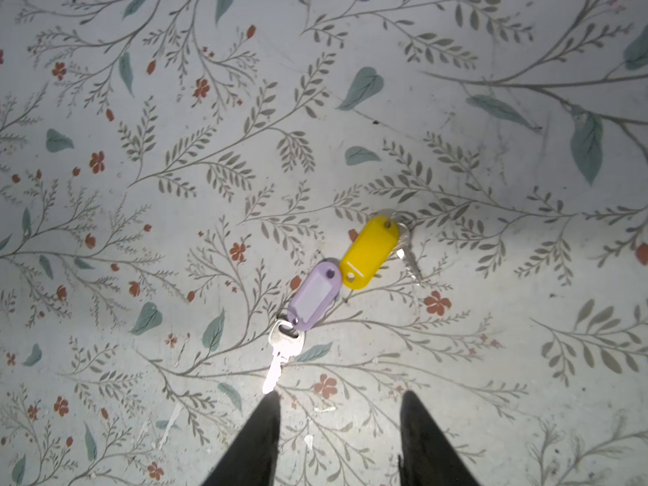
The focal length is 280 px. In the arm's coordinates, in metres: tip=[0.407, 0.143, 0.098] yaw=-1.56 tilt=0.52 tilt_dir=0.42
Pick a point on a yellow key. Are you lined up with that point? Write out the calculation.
Yellow key: pixel (370, 249)
Where the gripper would land: (375, 334)
Error right in the picture ≈ -0.002 m
Error up in the picture ≈ 0.051 m
Picture right, in the arm's axes = (cos(yaw), sin(yaw)) = (cos(-1.56), sin(-1.56)) = (0.011, -1.000)
Picture up, in the arm's axes = (-sin(yaw), cos(yaw)) = (1.000, 0.011)
Move = error right · picture right + error up · picture up = -0.002 · (0.011, -1.000) + 0.051 · (1.000, 0.011) = (0.051, 0.003) m
New position = tip + move = (0.407, 0.143) + (0.051, 0.003) = (0.458, 0.146) m
Distance to move = √(0.051² + 0.003²) = 0.051 m
Lined up (within 0.02 m)? 0.051 ≥ 0.02, so no
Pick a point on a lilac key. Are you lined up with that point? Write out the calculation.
Lilac key: pixel (314, 297)
Where the gripper would land: (375, 334)
Error right in the picture ≈ -0.040 m
Error up in the picture ≈ 0.021 m
Picture right, in the arm's axes = (cos(yaw), sin(yaw)) = (cos(-1.56), sin(-1.56)) = (0.011, -1.000)
Picture up, in the arm's axes = (-sin(yaw), cos(yaw)) = (1.000, 0.011)
Move = error right · picture right + error up · picture up = -0.040 · (0.011, -1.000) + 0.021 · (1.000, 0.011) = (0.021, 0.040) m
New position = tip + move = (0.407, 0.143) + (0.021, 0.040) = (0.428, 0.183) m
Distance to move = √(0.021² + 0.040²) = 0.045 m
Lined up (within 0.02 m)? 0.045 ≥ 0.02, so no
